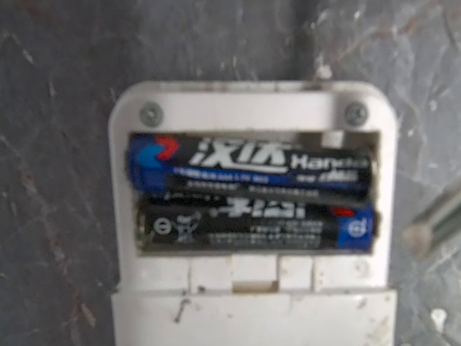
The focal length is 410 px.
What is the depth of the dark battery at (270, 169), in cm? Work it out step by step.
Real size ~ 4.4 cm
Edges: (128, 161), (372, 176)
Size in the image = sqrt((372 - 128)**2 + (176 - 161)**2) = 244 px
Depth = focal length * real size / size in the image = 410 * 4.4 / 244 = 7.4 cm
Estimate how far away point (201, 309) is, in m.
0.076
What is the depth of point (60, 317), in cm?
10.4
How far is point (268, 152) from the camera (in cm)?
7.1
